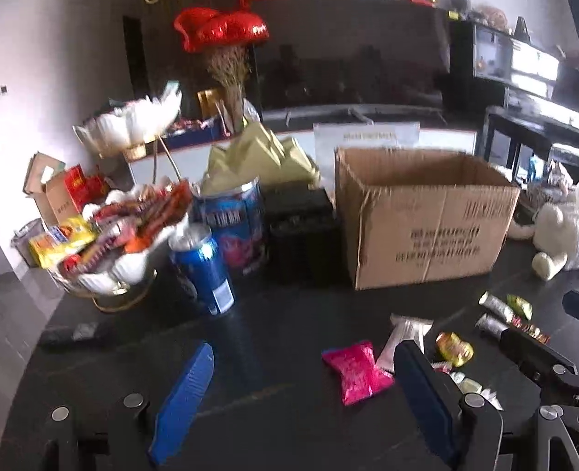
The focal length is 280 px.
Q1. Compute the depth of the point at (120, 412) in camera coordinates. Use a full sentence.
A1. From where the picture was taken, the point at (120, 412) is about 6.3 centimeters away.

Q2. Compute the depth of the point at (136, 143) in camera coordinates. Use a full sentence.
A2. From where the picture was taken, the point at (136, 143) is about 38.8 centimeters away.

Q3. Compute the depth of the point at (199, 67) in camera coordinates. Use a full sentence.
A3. From where the picture was taken, the point at (199, 67) is about 141.9 centimeters away.

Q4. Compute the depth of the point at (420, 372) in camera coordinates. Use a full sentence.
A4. From where the picture was taken, the point at (420, 372) is about 8.4 centimeters away.

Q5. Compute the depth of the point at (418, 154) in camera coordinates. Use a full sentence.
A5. From where the picture was taken, the point at (418, 154) is about 41.0 centimeters away.

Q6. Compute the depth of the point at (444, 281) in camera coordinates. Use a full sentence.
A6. From where the picture was taken, the point at (444, 281) is about 36.9 centimeters away.

